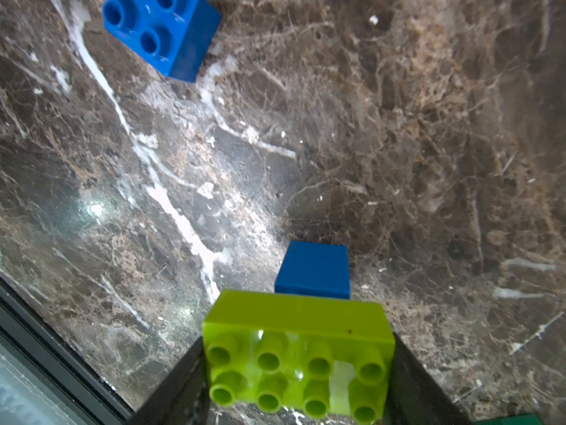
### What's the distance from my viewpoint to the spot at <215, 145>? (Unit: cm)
Roughly 12.7 cm.

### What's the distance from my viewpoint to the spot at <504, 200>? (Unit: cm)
Roughly 10.6 cm.

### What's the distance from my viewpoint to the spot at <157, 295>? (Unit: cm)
Roughly 17.0 cm.

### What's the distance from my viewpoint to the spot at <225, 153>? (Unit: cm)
Roughly 12.8 cm.

